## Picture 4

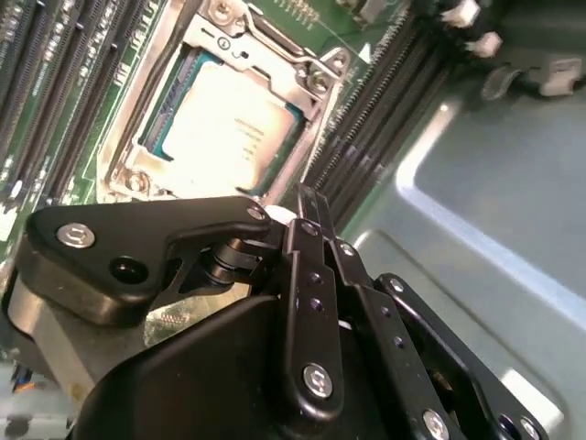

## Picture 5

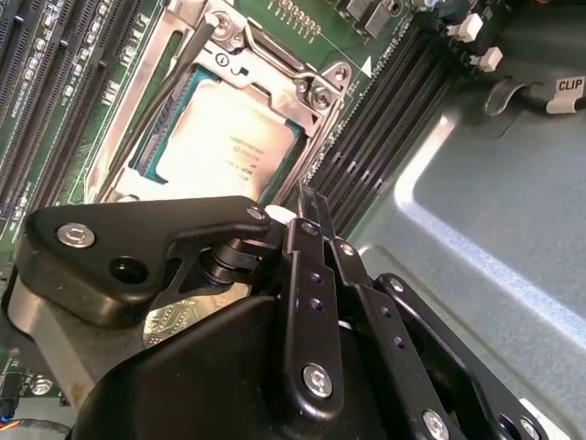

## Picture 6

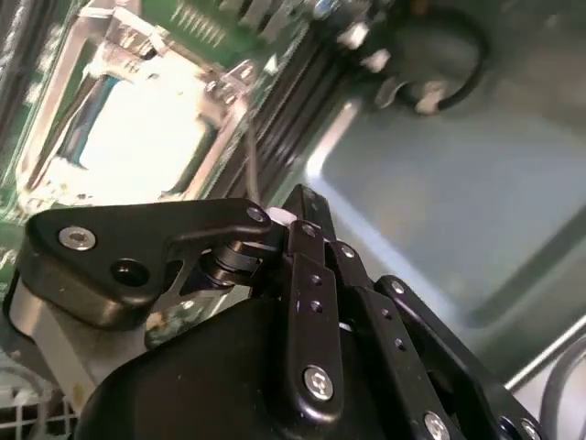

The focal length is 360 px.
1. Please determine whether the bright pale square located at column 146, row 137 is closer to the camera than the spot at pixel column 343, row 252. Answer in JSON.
{"answer": false}
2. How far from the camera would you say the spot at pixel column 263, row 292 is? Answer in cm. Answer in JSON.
{"answer_cm": 10.7}
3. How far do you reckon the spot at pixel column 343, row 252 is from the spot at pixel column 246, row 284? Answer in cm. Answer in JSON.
{"answer_cm": 3.4}
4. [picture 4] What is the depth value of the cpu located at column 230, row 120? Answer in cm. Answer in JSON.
{"answer_cm": 13.9}
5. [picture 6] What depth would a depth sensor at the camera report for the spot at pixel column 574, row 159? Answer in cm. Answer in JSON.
{"answer_cm": 12.9}
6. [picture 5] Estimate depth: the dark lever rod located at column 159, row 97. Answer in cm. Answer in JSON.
{"answer_cm": 11.8}
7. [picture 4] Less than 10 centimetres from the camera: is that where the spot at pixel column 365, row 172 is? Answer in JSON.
{"answer": false}
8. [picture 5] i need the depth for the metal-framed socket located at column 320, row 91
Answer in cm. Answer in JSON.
{"answer_cm": 13.7}
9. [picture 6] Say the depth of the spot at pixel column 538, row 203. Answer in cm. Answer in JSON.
{"answer_cm": 13.4}
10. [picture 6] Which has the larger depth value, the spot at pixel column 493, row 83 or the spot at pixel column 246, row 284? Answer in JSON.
{"answer": "spot at pixel column 493, row 83"}
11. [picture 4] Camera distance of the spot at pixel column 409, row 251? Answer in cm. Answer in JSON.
{"answer_cm": 17.2}
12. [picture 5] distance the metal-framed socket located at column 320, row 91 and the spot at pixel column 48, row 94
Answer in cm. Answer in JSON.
{"answer_cm": 8.9}
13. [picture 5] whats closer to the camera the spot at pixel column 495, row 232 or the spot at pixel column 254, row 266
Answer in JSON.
{"answer": "spot at pixel column 254, row 266"}
